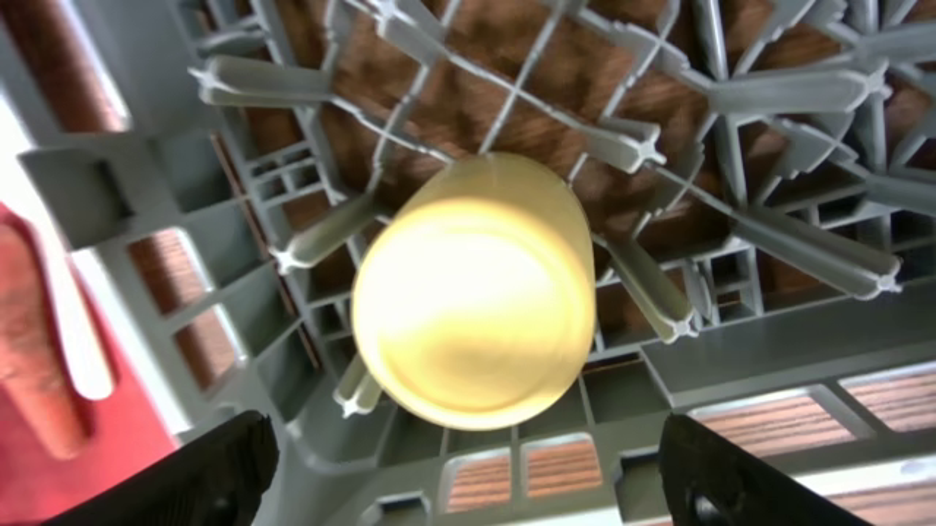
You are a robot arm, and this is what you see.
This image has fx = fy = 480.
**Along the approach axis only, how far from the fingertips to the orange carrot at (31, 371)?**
About 133 mm.

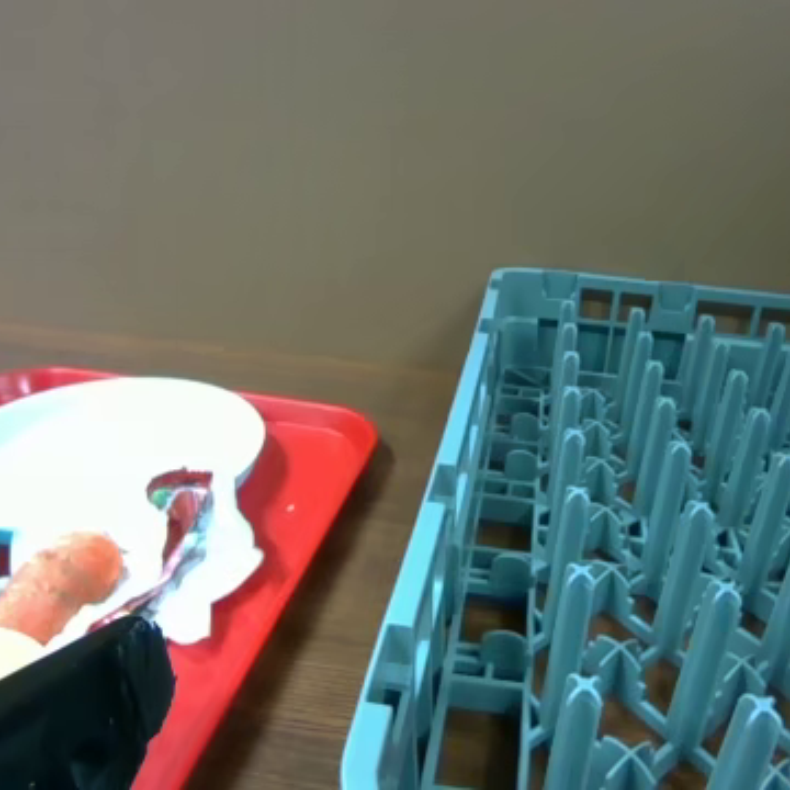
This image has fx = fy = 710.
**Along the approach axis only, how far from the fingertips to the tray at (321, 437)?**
About 373 mm.

